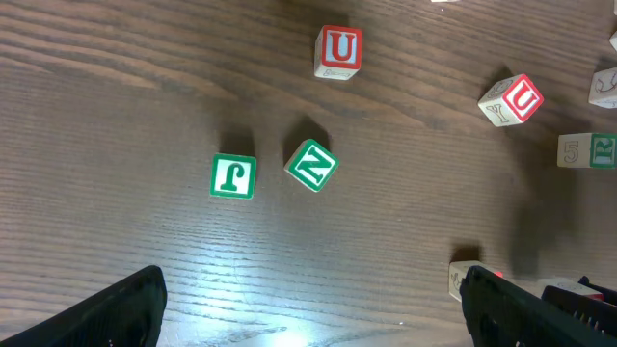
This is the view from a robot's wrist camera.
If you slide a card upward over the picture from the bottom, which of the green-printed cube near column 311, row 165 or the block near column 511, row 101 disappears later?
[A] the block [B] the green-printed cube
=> A
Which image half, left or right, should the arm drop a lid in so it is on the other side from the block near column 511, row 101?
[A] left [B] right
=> A
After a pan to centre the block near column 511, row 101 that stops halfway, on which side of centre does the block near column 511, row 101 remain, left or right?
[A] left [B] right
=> B
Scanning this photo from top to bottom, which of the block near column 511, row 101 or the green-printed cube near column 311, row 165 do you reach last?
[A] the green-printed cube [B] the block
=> A
